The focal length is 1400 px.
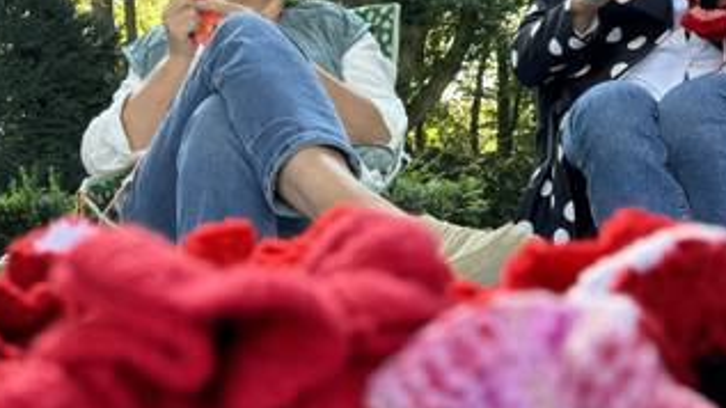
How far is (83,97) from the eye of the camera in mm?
6084

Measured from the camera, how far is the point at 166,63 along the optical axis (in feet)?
8.10

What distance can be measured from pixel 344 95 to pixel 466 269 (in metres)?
0.59

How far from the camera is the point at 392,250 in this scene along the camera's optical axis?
43 cm

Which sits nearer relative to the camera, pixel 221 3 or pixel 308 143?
pixel 308 143

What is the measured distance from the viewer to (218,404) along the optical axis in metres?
0.36

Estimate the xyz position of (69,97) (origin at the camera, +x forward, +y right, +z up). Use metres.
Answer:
(6.06, -1.29, 0.47)

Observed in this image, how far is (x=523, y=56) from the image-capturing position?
244cm

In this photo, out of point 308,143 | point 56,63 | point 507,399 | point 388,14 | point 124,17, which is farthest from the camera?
point 124,17

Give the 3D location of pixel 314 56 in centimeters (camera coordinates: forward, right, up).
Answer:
(273, -9, 29)

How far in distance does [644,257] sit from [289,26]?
2.36 meters

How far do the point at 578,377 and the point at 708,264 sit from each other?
87mm

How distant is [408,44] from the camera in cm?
916

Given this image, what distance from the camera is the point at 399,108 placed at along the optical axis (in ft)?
8.83

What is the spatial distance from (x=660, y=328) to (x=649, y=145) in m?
1.83

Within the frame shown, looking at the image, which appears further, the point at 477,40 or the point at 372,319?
the point at 477,40

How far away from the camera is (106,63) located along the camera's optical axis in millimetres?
6199

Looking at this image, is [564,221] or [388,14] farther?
[388,14]

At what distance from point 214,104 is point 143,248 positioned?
5.18 feet

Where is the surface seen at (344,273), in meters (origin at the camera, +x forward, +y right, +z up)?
(0.42, -0.01, -0.02)

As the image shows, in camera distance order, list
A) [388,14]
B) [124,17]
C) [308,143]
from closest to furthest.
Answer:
[308,143] < [388,14] < [124,17]

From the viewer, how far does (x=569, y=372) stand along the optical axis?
37cm

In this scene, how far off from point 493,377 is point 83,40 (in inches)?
235
